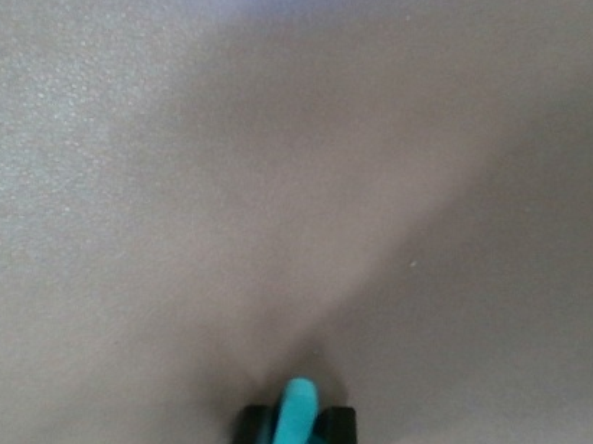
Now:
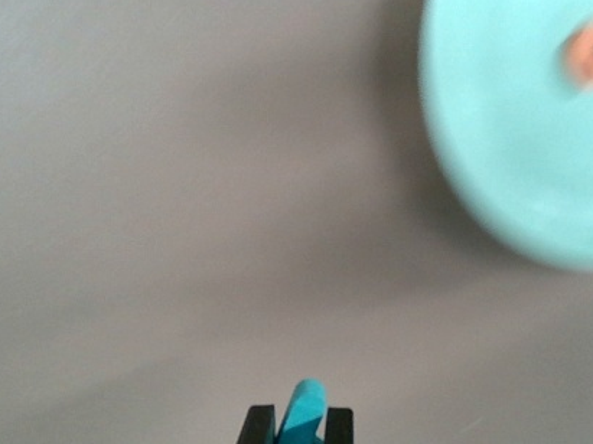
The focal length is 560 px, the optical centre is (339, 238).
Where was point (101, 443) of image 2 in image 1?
[341, 145]
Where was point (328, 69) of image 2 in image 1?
out of view
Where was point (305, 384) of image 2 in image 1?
moved
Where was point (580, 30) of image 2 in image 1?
out of view
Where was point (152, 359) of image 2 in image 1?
out of view
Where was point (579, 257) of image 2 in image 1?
out of view
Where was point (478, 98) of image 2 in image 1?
out of view
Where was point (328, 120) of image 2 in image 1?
out of view
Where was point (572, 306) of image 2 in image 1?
out of view
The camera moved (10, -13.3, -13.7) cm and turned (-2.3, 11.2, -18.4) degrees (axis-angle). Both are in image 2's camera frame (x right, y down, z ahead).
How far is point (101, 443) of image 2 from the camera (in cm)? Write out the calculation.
In image 1: (341, 145)
Lens distortion: small
With the camera's turn undone = (341, 145) rotated by (2.3, -11.2, 18.4) degrees = (266, 108)
Disparity in y = 108 − 443 = -335 px
Pixels from centre = 108 − 238 = -130 px
Depth = (focal length × move down − pixels from centre × move ahead) / disparity = (560 × (-13.3) − (-130) × (-13.7)) / (-335) = (-7448 − 1781) / (-335) = -9229 / (-335) = 27.5 cm
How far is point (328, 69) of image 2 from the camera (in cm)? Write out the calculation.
In image 1: out of view, so can't triangulate
Estimated depth ≈ 23.3 cm
